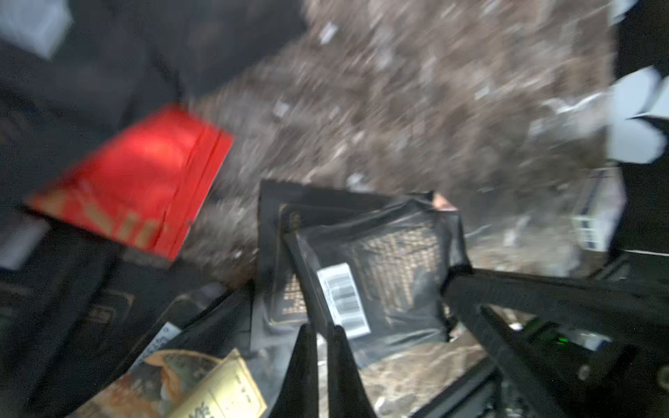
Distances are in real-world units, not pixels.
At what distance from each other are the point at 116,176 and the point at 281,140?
0.227 ft

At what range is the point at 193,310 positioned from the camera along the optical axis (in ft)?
0.343

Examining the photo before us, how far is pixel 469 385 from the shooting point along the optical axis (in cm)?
21.7

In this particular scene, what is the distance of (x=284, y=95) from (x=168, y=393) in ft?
0.438

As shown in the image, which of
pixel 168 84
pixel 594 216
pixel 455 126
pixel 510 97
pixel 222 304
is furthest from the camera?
pixel 594 216

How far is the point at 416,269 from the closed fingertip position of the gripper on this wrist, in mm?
47

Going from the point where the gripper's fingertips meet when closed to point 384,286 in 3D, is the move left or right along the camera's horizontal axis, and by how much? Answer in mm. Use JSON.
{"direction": "right", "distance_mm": 25}

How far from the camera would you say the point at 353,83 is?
0.470ft

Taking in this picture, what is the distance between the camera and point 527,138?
0.241 m

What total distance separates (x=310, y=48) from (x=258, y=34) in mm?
33

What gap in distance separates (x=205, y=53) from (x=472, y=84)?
202mm

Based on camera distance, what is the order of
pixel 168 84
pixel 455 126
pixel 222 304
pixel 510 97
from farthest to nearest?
1. pixel 510 97
2. pixel 455 126
3. pixel 222 304
4. pixel 168 84

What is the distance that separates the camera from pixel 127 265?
3.84 inches

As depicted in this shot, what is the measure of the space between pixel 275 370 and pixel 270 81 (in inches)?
5.75

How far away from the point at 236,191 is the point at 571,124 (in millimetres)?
391

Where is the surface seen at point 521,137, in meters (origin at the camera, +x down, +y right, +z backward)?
(-0.062, 0.194, -0.235)

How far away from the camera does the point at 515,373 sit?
0.280 feet

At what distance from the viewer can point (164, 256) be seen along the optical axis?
0.314 ft

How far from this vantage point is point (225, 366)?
0.346ft

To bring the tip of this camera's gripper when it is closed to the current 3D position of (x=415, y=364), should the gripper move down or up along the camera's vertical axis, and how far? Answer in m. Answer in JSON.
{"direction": "down", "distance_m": 0.068}

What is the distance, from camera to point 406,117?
16.4 centimetres

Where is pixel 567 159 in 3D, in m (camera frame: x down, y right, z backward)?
(-0.050, 0.292, -0.286)

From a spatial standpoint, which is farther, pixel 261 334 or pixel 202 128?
pixel 261 334

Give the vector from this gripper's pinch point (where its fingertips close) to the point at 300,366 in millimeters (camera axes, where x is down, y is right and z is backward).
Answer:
(-6, -8, 28)

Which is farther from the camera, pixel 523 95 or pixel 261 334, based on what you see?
pixel 523 95

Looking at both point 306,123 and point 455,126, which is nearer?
point 306,123

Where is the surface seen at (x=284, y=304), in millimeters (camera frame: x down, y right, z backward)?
(52, -24, -128)
